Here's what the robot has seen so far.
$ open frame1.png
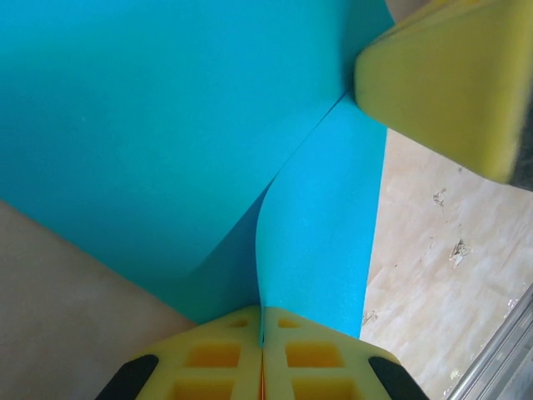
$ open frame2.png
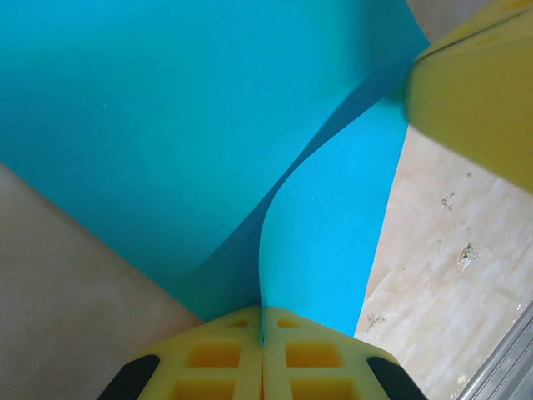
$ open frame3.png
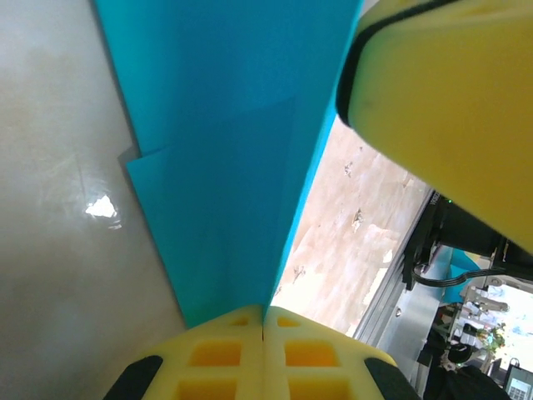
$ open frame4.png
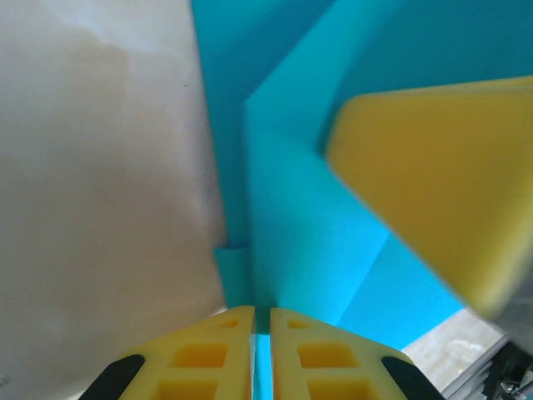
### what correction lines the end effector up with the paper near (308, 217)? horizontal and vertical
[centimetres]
1.1 centimeters right / 3.2 centimeters up.

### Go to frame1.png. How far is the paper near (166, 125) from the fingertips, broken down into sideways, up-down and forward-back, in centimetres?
2.0 centimeters left / 5.7 centimeters up / 0.3 centimeters back.

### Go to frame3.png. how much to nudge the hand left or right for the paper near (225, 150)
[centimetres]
0.8 centimeters left.

